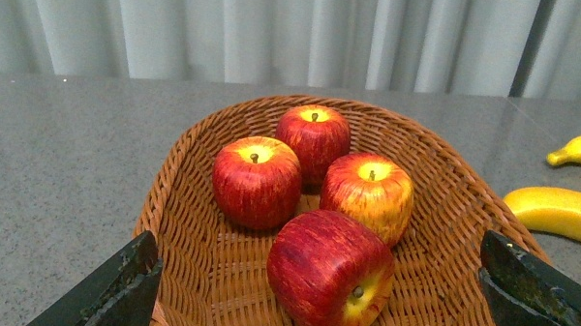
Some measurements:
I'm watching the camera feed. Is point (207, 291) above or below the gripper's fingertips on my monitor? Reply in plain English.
In the image, point (207, 291) is below the gripper's fingertips.
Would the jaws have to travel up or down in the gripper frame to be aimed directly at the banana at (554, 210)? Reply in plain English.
In gripper coordinates, pointing straight at the banana at (554, 210) requires the gripper to move down.
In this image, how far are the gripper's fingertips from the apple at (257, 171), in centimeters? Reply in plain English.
From the fingertips, the distance to the apple at (257, 171) comes to 17.9 centimeters.
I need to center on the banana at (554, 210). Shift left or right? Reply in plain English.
To bring the tool in line with the banana at (554, 210), nudge it right.
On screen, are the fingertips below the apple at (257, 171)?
Yes.
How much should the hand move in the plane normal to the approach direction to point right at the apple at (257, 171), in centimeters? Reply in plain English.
The in-plane displacement from the gripper axis to the apple at (257, 171) amounts to 2.4 centimeters left and 8.0 centimeters down.
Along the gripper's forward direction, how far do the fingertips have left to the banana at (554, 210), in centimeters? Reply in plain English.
The fingertips would draw level with the banana at (554, 210) after a forward move of 18.2 centimeters.
